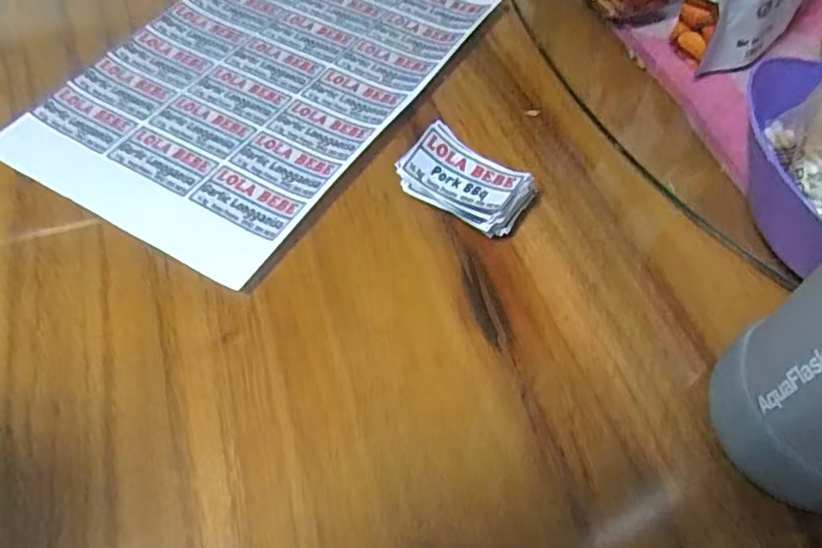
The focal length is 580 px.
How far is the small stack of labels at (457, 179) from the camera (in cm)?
35.8
